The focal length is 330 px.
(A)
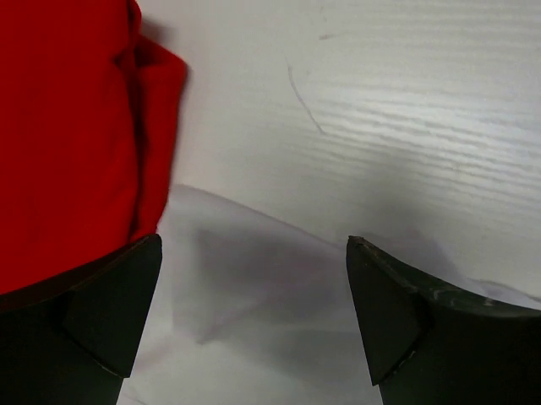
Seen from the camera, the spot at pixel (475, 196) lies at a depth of fifteen centimetres.
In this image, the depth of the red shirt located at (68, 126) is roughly nineteen centimetres.
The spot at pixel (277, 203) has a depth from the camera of eighteen centimetres.
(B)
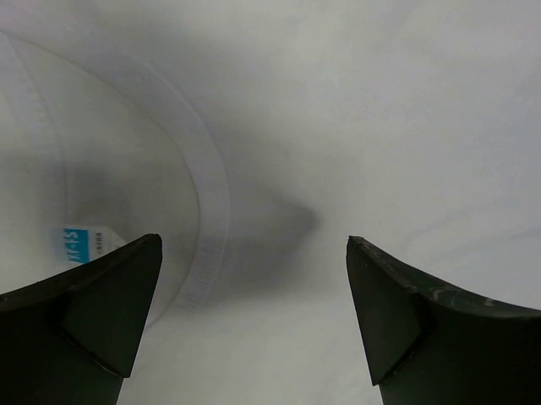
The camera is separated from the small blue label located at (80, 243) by sixteen centimetres.
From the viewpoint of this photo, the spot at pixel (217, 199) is sixteen centimetres away.
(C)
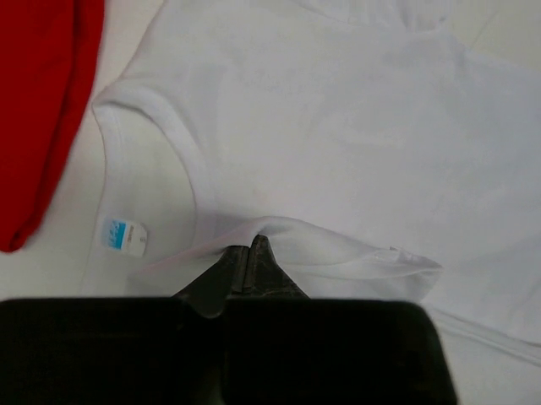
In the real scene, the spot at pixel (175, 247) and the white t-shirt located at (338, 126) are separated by sixteen centimetres, point to point.
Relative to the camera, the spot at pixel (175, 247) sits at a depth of twenty-five centimetres.
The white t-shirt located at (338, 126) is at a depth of twenty-six centimetres.
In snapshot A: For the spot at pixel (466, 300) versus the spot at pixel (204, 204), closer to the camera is the spot at pixel (466, 300).
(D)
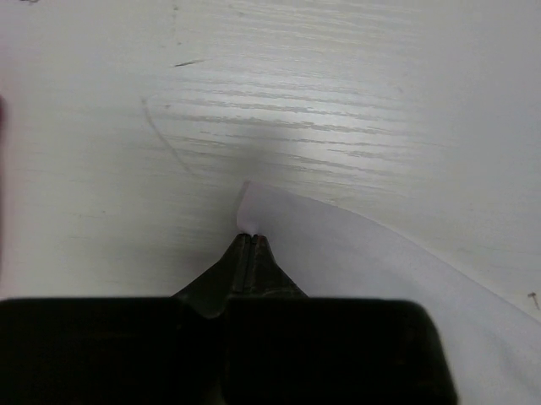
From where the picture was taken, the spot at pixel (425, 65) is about fourteen centimetres away.
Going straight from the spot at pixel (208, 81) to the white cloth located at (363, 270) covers eleven centimetres.
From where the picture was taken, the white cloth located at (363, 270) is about sixteen centimetres away.
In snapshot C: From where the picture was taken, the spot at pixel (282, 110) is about twenty-five centimetres away.
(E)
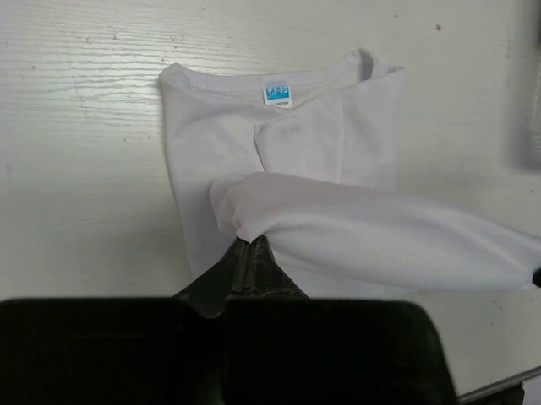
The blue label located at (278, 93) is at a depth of twenty-nine centimetres.
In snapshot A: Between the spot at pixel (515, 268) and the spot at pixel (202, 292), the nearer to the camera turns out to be the spot at pixel (515, 268).
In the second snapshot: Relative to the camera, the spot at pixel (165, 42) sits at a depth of thirteen centimetres.
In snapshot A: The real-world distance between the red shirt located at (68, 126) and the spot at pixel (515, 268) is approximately twenty-four centimetres.
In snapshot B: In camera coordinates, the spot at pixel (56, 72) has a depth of twelve centimetres.
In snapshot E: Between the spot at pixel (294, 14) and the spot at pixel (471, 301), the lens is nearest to the spot at pixel (294, 14).
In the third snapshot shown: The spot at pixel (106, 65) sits twenty-three centimetres from the camera.
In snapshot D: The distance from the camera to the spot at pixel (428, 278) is fifteen centimetres.
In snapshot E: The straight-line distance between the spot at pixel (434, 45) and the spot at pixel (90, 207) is thirty-seven centimetres.
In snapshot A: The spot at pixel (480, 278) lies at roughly fifteen centimetres from the camera.
